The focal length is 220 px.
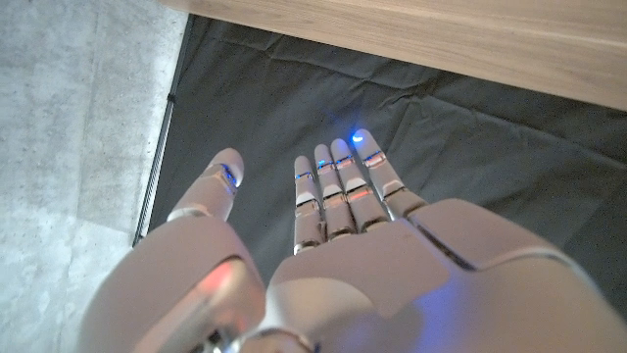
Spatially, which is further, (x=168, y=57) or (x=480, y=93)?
(x=168, y=57)

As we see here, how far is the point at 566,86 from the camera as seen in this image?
368 mm

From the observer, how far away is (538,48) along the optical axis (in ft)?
1.022

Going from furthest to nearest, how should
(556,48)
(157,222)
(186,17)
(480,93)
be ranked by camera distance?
(157,222)
(186,17)
(480,93)
(556,48)

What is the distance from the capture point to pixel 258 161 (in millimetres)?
682

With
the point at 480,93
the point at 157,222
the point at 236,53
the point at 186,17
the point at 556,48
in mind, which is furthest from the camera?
the point at 157,222

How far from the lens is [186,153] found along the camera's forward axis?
0.785 meters

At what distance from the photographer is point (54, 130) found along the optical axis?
63.9cm

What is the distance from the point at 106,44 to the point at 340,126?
0.745 metres

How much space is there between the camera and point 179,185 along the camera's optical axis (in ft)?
2.667

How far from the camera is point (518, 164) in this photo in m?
0.454

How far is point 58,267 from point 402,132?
3.954 ft

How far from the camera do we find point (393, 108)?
20.63 inches

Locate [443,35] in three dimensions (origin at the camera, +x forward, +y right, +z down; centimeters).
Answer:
(36.1, 22.3, -22.2)

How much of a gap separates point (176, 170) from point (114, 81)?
31.2cm

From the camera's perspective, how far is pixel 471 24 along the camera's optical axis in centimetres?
31.4

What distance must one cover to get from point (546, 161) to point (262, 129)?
667mm

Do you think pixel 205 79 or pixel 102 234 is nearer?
pixel 205 79

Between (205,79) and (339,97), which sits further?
(205,79)

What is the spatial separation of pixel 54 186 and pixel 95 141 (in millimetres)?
168

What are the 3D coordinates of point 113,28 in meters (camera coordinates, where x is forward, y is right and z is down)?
(0.661, -0.593, -0.427)

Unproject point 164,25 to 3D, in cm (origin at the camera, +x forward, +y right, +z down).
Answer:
(75.8, -50.3, -49.9)

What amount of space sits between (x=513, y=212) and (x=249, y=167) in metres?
0.677
